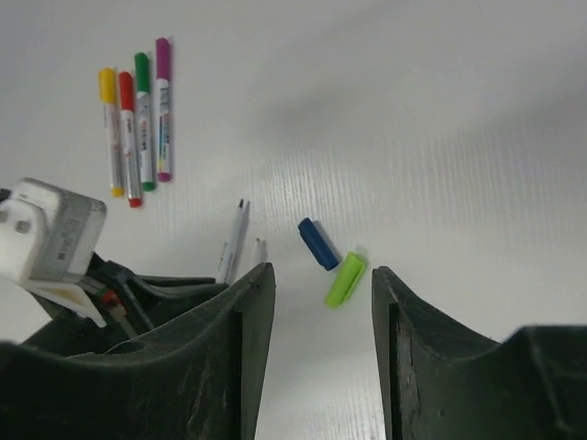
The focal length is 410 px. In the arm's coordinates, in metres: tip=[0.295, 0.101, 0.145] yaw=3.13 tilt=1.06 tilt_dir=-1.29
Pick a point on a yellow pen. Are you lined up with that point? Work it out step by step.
Yellow pen: at (107, 75)
Spot straight below the gripper: (427, 268)
Error right in the picture ≈ -0.330 m
Error up in the picture ≈ 0.199 m
Picture right, in the arm's axes = (cos(yaw), sin(yaw)) = (cos(3.13), sin(3.13)) = (-1.000, 0.012)
Picture up, in the arm's axes = (-sin(yaw), cos(yaw)) = (-0.012, -1.000)
Move = error right × picture right + error up × picture up = -0.330 × (-1.000, 0.012) + 0.199 × (-0.012, -1.000) = (0.328, -0.203) m
New position = tip + move = (0.295, 0.101) + (0.328, -0.203) = (0.623, -0.102) m
Distance to move = √(0.328² + (-0.203)²) = 0.386 m
Lined up (within 0.02 m)? 0.386 ≥ 0.02, so no
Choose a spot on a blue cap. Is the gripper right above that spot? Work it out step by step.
Blue cap: at (312, 236)
Spot straight below the gripper: (427, 268)
Error right in the picture ≈ -0.082 m
Error up in the picture ≈ 0.023 m
Picture right, in the arm's axes = (cos(yaw), sin(yaw)) = (cos(3.13), sin(3.13)) = (-1.000, 0.012)
Picture up, in the arm's axes = (-sin(yaw), cos(yaw)) = (-0.012, -1.000)
Move = error right × picture right + error up × picture up = -0.082 × (-1.000, 0.012) + 0.023 × (-0.012, -1.000) = (0.082, -0.024) m
New position = tip + move = (0.295, 0.101) + (0.082, -0.024) = (0.377, 0.077) m
Distance to move = √(0.082² + (-0.024)²) = 0.085 m
Lined up (within 0.02 m)? 0.085 ≥ 0.02, so no
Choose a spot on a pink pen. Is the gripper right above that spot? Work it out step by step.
Pink pen: at (164, 171)
Spot straight below the gripper: (427, 268)
Error right in the picture ≈ -0.243 m
Error up in the picture ≈ 0.088 m
Picture right, in the arm's axes = (cos(yaw), sin(yaw)) = (cos(3.13), sin(3.13)) = (-1.000, 0.012)
Picture up, in the arm's axes = (-sin(yaw), cos(yaw)) = (-0.012, -1.000)
Move = error right × picture right + error up × picture up = -0.243 × (-1.000, 0.012) + 0.088 × (-0.012, -1.000) = (0.242, -0.091) m
New position = tip + move = (0.295, 0.101) + (0.242, -0.091) = (0.537, 0.010) m
Distance to move = √(0.242² + (-0.091)²) = 0.259 m
Lined up (within 0.02 m)? 0.259 ≥ 0.02, so no
